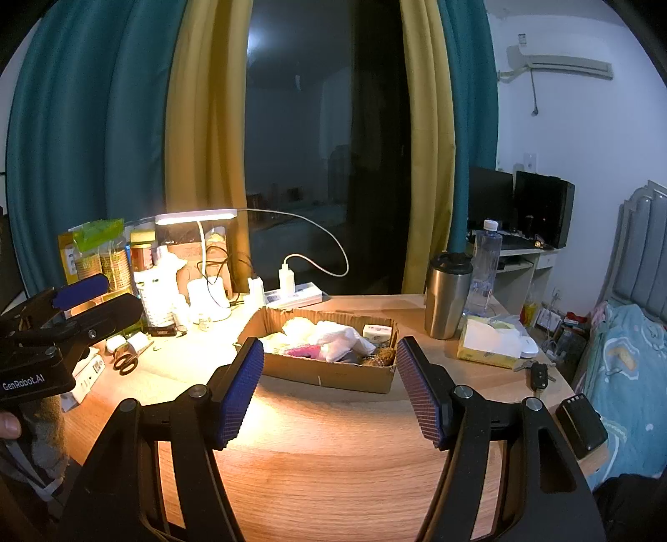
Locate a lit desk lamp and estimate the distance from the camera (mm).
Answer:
(196, 219), 417 mm

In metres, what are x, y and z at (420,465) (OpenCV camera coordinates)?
(0.115, 0.243, 0.243)

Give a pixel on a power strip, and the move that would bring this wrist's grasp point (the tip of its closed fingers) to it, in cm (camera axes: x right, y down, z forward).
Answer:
(296,297), offset (-8.1, 2.4, 48.7)

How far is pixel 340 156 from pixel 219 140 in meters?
0.571

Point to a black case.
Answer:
(582,425)

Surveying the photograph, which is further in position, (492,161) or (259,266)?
(492,161)

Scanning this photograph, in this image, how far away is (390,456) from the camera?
26.1 centimetres

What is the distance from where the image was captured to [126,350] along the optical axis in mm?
401

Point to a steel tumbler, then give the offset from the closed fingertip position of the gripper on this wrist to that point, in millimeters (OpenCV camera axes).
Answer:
(448, 296), offset (220, 8, 311)

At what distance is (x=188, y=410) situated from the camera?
0.221 feet

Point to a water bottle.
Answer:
[482, 271]

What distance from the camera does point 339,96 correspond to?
3.147ft

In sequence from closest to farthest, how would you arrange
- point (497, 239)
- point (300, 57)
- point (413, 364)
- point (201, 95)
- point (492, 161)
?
1. point (413, 364)
2. point (497, 239)
3. point (201, 95)
4. point (300, 57)
5. point (492, 161)

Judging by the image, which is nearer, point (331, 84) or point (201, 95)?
point (201, 95)

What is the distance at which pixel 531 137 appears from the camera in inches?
50.51

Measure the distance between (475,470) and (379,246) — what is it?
1109 mm

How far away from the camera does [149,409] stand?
0.066m

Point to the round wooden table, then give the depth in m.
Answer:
(329,459), 0.264 m

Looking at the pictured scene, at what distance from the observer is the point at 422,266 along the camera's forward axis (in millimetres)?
1047

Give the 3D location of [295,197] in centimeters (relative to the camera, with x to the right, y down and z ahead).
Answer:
(-13.7, -30.0, 99.1)

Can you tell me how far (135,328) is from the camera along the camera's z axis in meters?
0.456

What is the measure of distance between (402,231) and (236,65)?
919 millimetres

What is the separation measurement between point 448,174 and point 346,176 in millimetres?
440
